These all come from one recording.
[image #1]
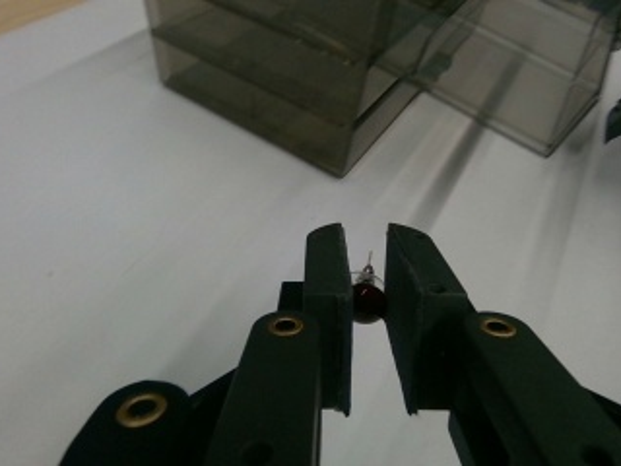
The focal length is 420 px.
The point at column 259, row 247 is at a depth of 20.0 centimeters.
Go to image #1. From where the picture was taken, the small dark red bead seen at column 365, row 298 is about 9.7 centimeters away.
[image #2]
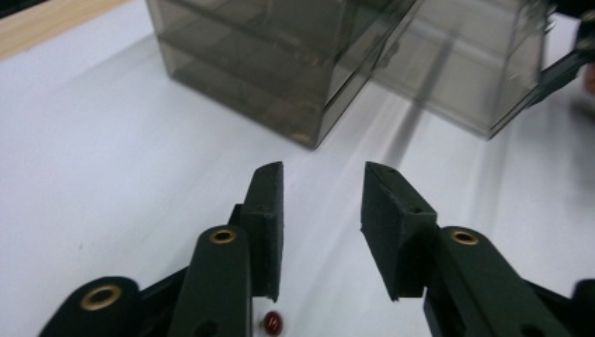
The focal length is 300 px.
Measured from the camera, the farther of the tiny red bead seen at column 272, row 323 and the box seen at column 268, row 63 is the box.
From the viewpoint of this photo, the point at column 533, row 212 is 19.6 centimeters away.
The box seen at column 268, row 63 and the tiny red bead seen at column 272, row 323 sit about 13.7 centimeters from each other.
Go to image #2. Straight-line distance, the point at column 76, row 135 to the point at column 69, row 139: 0.5 centimeters.
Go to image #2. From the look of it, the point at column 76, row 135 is 19.9 centimeters from the camera.
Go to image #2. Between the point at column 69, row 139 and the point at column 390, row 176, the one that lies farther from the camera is the point at column 69, row 139.
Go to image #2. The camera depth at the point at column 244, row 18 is 16.3 centimeters.
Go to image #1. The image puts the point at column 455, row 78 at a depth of 30.8 centimeters.
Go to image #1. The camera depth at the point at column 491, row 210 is 23.1 centimeters.
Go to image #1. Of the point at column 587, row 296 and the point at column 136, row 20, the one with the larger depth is the point at column 136, row 20.
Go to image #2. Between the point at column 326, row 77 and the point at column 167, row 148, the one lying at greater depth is the point at column 167, row 148.
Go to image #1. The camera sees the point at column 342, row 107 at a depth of 19.8 centimeters.
